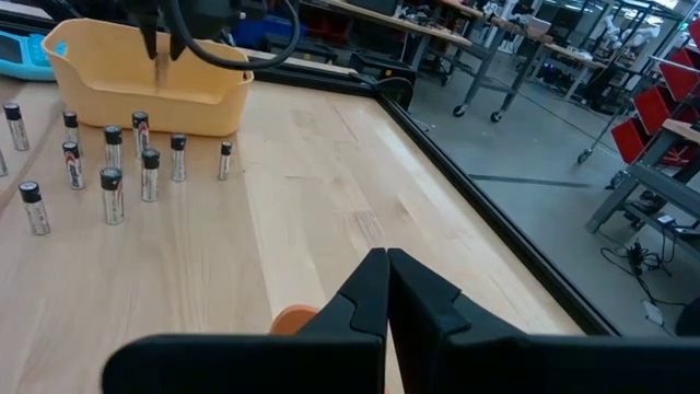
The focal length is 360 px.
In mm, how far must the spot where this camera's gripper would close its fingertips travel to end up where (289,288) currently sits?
196

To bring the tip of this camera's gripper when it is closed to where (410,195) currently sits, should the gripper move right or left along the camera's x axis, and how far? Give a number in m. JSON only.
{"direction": "right", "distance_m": 0.064}

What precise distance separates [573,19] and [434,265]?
553.9 centimetres

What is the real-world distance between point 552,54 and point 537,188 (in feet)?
11.718

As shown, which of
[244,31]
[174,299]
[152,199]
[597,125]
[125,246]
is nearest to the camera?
[174,299]

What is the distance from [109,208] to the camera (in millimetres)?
278

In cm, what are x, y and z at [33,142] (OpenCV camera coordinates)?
(-30.7, -5.4, 33.6)

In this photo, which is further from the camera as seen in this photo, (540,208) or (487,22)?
(487,22)

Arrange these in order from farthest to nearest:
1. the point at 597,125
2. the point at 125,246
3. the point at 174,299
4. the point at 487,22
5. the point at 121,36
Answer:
the point at 597,125 → the point at 487,22 → the point at 121,36 → the point at 125,246 → the point at 174,299

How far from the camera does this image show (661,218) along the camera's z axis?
215.4 centimetres

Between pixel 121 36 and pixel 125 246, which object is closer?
pixel 125 246

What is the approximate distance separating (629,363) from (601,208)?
9.022 feet

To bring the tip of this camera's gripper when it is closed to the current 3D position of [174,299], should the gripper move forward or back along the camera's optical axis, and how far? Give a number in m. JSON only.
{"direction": "forward", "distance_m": 0.140}

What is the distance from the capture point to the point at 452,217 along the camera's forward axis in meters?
0.445

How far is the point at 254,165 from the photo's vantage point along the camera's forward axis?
16.24 inches

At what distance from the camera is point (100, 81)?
44.4 cm

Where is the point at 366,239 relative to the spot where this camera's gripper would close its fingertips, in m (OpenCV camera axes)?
(0.003, 0.023, 0.255)

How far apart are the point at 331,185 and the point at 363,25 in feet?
9.316

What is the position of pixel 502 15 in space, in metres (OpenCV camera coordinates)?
(1.246, -1.529, 2.933)

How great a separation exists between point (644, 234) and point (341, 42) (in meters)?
2.675

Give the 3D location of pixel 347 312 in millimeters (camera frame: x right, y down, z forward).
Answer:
(-1, 21, 64)

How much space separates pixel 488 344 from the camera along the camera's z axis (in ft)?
0.143

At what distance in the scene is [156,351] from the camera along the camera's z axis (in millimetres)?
34

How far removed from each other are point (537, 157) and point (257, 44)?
2.432 m

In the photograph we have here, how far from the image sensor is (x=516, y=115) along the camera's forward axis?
3.938 m

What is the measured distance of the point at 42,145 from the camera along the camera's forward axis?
0.336 meters

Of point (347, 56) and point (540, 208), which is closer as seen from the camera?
point (540, 208)
